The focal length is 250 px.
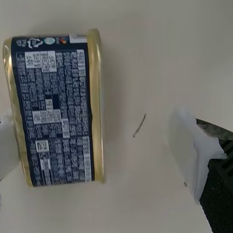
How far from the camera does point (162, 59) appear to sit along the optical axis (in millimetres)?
198

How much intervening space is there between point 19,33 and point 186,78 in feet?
0.44

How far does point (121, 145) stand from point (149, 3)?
11.3 cm

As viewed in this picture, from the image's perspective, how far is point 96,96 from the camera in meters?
0.14

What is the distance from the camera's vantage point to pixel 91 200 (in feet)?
0.73

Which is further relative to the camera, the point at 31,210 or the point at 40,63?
the point at 31,210

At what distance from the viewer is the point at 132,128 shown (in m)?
0.21

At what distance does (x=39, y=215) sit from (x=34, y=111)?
4.96 inches

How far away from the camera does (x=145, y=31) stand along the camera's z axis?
187 millimetres

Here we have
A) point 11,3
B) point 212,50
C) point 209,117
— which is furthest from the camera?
point 209,117

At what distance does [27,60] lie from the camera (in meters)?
0.12

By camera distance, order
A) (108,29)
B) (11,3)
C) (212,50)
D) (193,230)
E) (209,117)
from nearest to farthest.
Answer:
(11,3) → (108,29) → (212,50) → (209,117) → (193,230)

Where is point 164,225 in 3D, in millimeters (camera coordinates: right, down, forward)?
(51, 118, 259)

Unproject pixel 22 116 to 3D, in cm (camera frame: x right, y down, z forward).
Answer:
(-5.1, 0.0, 13.1)

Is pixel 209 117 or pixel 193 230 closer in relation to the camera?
pixel 209 117

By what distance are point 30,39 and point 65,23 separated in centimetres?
5.2

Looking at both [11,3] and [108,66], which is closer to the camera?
[11,3]

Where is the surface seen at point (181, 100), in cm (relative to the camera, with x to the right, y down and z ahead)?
(5.6, -1.4, 21.4)

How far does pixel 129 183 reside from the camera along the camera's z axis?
0.751 feet

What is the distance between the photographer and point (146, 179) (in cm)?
23.2

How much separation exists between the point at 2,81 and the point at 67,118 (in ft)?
0.22

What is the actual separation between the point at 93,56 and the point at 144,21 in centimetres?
7.5

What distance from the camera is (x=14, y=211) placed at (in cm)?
20.5
